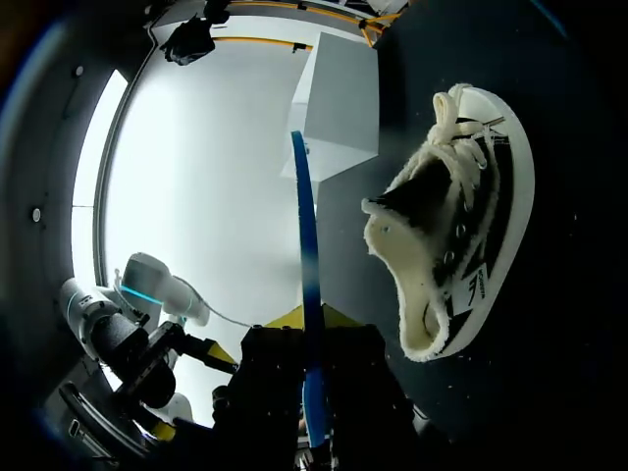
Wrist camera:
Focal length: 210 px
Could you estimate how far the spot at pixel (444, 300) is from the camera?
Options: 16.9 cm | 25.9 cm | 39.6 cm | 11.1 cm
11.1 cm

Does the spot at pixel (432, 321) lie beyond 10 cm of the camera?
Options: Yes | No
Yes

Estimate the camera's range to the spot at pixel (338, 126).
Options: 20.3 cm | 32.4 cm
32.4 cm

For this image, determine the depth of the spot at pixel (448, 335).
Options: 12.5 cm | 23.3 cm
12.5 cm

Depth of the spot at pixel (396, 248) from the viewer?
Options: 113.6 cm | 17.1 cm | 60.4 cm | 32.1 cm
17.1 cm

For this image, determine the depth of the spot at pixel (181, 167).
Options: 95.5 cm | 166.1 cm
95.5 cm

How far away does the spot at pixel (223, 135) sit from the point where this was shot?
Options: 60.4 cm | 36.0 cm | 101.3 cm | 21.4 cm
101.3 cm

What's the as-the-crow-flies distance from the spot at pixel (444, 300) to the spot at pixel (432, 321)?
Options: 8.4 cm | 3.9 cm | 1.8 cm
8.4 cm

